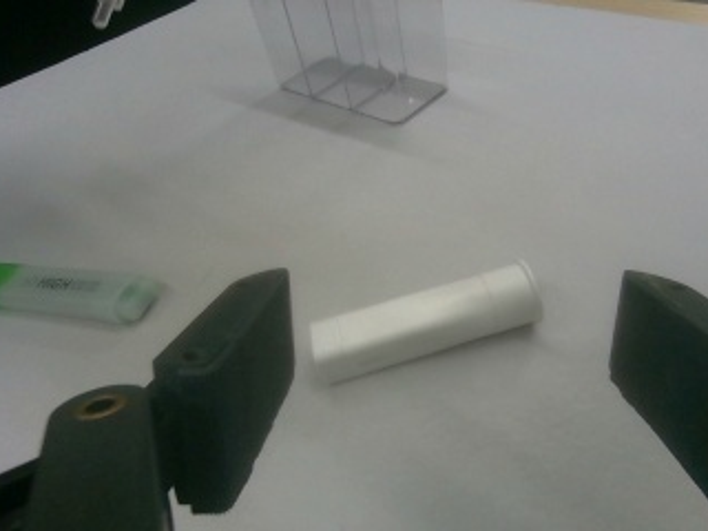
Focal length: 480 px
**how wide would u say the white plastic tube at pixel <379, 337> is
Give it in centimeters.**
It's about 2.4cm across.

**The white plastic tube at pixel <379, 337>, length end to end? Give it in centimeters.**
Roughly 8.8cm.

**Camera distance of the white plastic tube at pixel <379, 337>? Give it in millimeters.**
The white plastic tube at pixel <379, 337> sits about 181mm away.

